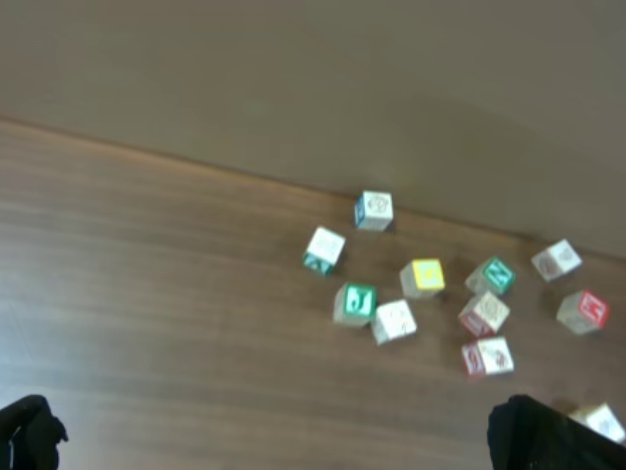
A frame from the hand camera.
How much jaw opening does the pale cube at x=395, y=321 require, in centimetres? approx. 3.7 cm
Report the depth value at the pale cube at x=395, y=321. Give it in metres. approx. 0.427 m
